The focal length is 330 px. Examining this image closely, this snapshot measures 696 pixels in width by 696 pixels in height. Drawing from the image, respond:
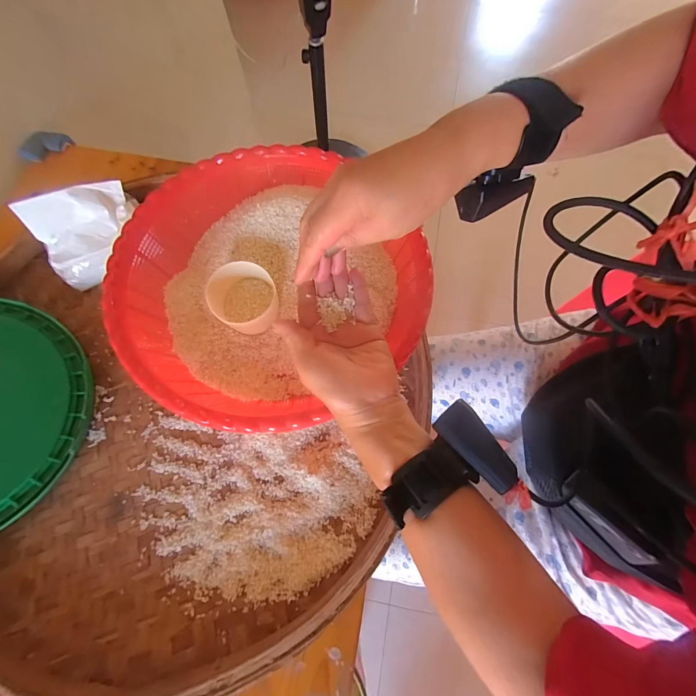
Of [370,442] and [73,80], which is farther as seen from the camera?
[73,80]

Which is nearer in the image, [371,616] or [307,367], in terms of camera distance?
[307,367]

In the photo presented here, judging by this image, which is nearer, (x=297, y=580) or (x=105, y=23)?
(x=297, y=580)

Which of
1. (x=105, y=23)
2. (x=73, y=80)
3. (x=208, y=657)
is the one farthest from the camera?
(x=73, y=80)

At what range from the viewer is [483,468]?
24.8 centimetres

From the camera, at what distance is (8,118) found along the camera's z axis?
1241mm

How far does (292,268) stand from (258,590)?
381 mm

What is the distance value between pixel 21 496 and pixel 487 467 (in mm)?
505

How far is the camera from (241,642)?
35.4 centimetres

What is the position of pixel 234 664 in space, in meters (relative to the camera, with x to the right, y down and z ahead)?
(-0.111, 0.310, 0.325)

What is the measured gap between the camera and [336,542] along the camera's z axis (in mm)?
386

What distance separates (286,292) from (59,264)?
0.32 meters

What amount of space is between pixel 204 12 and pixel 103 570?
1540 millimetres

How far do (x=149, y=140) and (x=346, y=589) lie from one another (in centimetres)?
182.4

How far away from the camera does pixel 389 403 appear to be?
0.28m

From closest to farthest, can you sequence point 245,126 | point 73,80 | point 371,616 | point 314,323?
point 314,323 < point 371,616 < point 73,80 < point 245,126

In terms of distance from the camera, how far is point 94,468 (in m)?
0.41

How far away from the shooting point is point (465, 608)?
211mm

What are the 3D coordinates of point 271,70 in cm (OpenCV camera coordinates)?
(-31.8, -114.9, 137.4)

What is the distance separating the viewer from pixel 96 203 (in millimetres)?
441

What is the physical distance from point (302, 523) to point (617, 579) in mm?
344

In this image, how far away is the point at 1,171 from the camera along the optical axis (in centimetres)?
123.2

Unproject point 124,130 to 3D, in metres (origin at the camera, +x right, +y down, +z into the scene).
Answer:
(-0.939, -0.915, 1.394)
